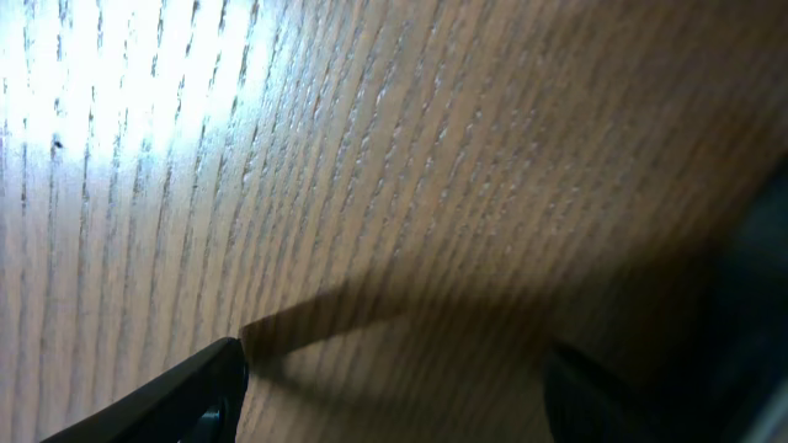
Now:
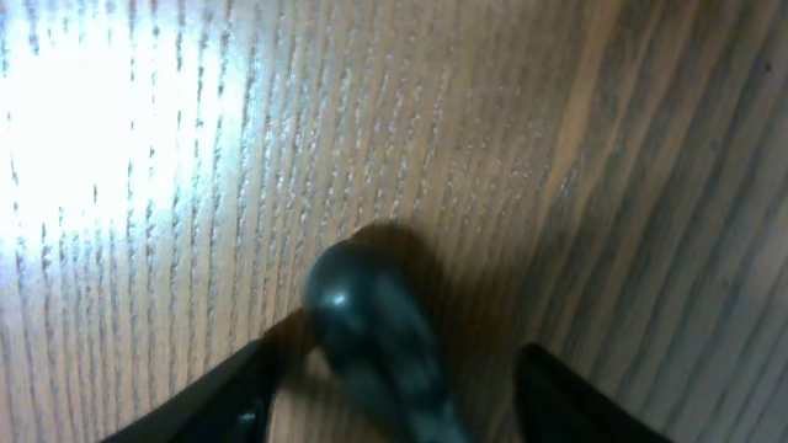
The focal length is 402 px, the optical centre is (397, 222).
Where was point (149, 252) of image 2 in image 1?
[350, 176]
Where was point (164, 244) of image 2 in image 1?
[369, 170]
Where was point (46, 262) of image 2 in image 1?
[244, 169]
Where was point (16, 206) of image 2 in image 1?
[234, 104]
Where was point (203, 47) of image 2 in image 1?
out of view
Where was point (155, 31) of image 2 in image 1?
out of view
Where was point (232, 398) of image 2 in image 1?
on the gripper
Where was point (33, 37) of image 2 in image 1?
out of view
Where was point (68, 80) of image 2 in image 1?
out of view
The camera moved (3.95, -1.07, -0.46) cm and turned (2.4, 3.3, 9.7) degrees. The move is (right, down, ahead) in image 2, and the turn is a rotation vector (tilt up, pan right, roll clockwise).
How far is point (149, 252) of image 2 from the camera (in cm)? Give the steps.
Match in image 1: (350, 176)
Lens distortion: small
Without the rotation = (350, 176) rotated by (-2.4, -3.3, -9.7) degrees = (321, 203)
Shift in x = 321 - 149 = 172 px
Pixels from centre = 321 - 397 = -76 px
Depth = (focal length · move right - pixels from centre · move ahead) / shift = (402 · 3.95 - (-76) · (-0.46)) / 172 = (1587.9 - 34.96) / 172 = 1552.94 / 172 = 9.0 cm
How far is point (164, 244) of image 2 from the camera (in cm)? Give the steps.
Match in image 1: (369, 170)
Lens distortion: small
Without the rotation = (369, 170) rotated by (-2.4, -3.3, -9.7) degrees = (339, 194)
Shift in x = 339 - 164 = 175 px
Pixels from centre = 339 - 397 = -58 px
Depth = (focal length · move right - pixels from centre · move ahead) / shift = (402 · 3.95 - (-58) · (-0.46)) / 175 = (1587.9 - 26.68) / 175 = 1561.22 / 175 = 8.9 cm
